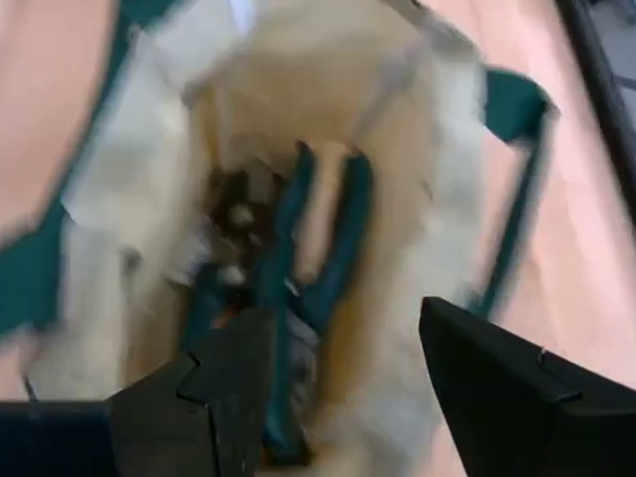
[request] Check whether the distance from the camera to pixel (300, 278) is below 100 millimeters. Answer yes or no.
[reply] no
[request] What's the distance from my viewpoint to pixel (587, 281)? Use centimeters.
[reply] The camera is 33.0 centimeters from pixel (587, 281).
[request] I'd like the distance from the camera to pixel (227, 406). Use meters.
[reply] 0.064 meters.
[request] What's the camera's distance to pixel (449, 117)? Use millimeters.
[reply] 155 millimeters or so.
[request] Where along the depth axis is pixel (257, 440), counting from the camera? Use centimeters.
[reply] Roughly 8.6 centimeters.
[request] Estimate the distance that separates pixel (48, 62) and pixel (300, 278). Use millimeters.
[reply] Close to 220 millimeters.
